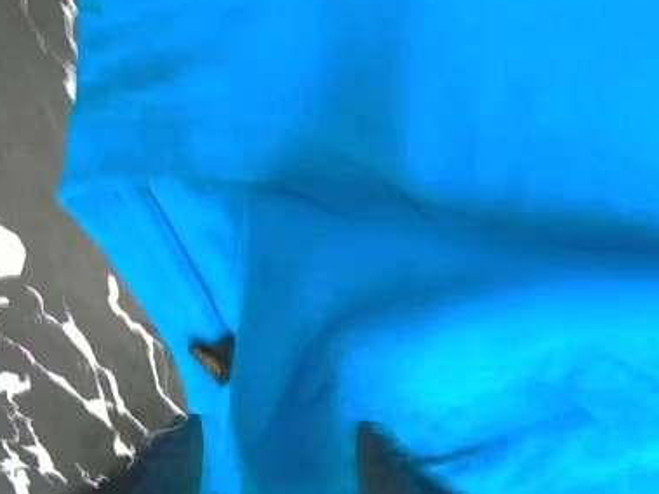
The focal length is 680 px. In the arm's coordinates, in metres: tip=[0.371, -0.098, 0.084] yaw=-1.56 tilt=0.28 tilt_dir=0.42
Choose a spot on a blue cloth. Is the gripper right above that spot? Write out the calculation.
Blue cloth: pixel (496, 181)
Going straight down, the gripper lands at: (301, 316)
Offset right in the image ~ 0.047 m
Offset up in the image ~ 0.037 m
Image right, in the arm's axes = (cos(yaw), sin(yaw)) = (cos(-1.56), sin(-1.56)) = (0.011, -1.000)
Image up, in the arm's axes = (-sin(yaw), cos(yaw)) = (1.000, 0.011)
Move = offset right * image right + offset up * image up = 0.047 * (0.011, -1.000) + 0.037 * (1.000, 0.011) = (0.038, -0.047) m
New position = tip + move = (0.371, -0.098) + (0.038, -0.047) = (0.409, -0.145) m
Distance to move = sqrt(0.038**2 + (-0.047)**2) = 0.060 m
Lined up (within 0.02 m)? 0.060 >= 0.02, so no
